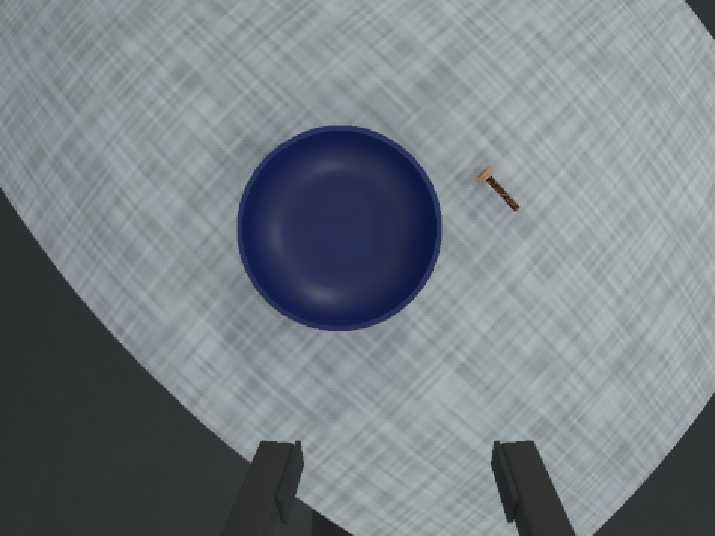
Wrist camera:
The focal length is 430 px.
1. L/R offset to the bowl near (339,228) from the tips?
left: 0.032 meters
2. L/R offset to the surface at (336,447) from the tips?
left: 0.039 meters
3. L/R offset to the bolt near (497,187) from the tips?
right: 0.059 meters
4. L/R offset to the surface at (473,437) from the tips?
right: 0.049 meters
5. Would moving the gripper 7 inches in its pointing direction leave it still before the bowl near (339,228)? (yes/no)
no
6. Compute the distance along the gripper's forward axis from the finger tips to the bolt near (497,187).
about 0.152 meters
